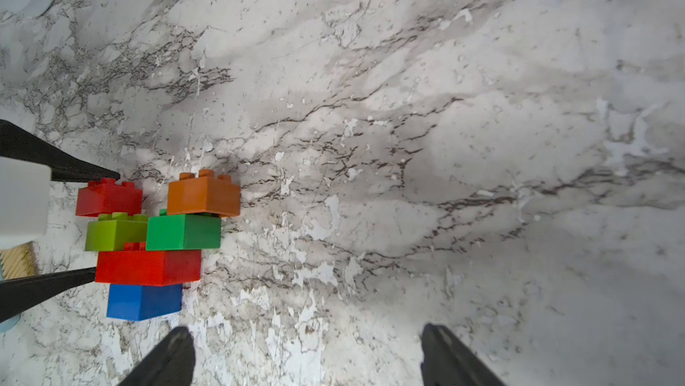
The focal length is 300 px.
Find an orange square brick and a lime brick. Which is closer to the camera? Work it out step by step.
Orange square brick: at (207, 193), depth ≈ 17.2 cm
Lime brick: at (117, 229), depth ≈ 19.8 cm
Comparison: 17.2 < 19.8
Answer: orange square brick
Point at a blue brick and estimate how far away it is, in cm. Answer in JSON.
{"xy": [135, 302], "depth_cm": 18.4}
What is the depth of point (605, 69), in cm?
12.9
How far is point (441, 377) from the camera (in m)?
0.085
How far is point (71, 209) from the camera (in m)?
0.283
